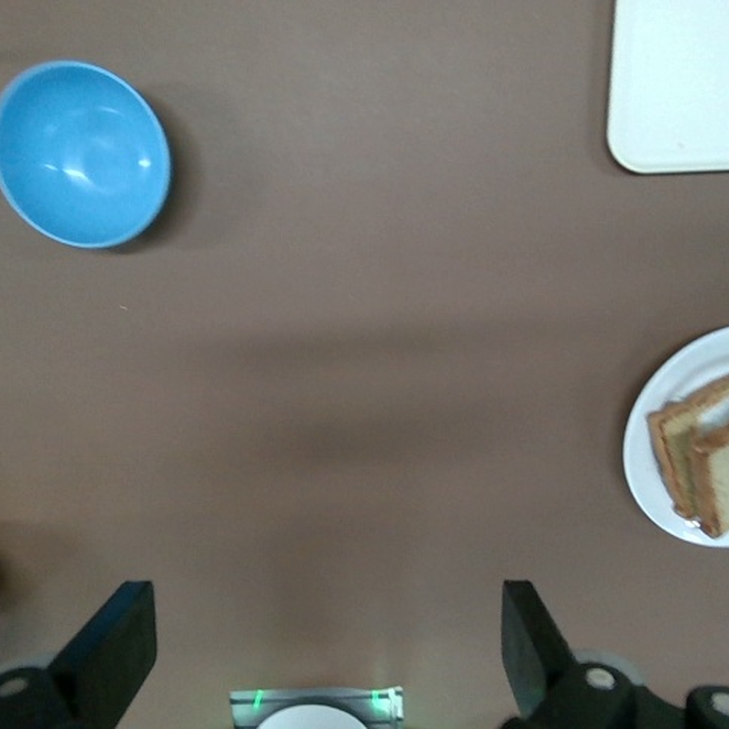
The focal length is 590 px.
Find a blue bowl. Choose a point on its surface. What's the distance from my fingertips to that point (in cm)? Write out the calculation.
Where the fingertips would meet: pixel (330, 593), depth ≈ 16.4 cm
Blue bowl: pixel (78, 143), depth ≈ 48.4 cm
Ahead = object depth − fingertip depth = 48.4 − 16.4 = 32.0 cm
Right of the fingertips ≈ -23.0 cm
Down from the fingertips ≈ -25.1 cm
Distance = √(ahead² + right² + down²) = √(32.0² + (-23.0)² + (-25.1)²) = 46.7 cm
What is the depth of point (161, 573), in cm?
60.9
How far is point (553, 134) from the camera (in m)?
0.497
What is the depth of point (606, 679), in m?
0.102
